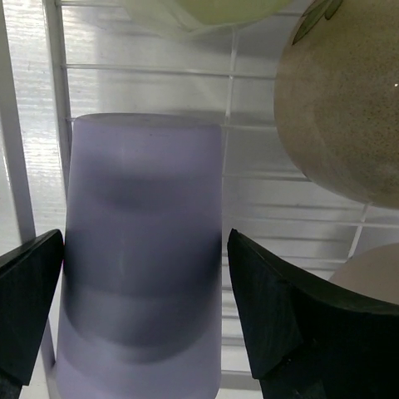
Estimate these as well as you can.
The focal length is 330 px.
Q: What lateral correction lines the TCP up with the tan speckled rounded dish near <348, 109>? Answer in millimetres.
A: right: 75 millimetres
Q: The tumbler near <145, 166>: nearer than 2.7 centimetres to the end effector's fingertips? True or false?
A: false
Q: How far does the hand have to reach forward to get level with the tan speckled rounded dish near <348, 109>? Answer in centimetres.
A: 1.9 centimetres
